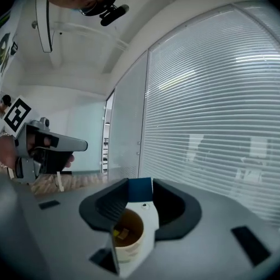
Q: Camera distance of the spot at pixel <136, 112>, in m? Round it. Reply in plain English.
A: 0.8 metres or so.
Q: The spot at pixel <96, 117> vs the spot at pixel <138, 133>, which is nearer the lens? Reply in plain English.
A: It's the spot at pixel <138, 133>.
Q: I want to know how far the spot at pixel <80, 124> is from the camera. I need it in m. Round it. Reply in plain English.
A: 2.0 metres, roughly.
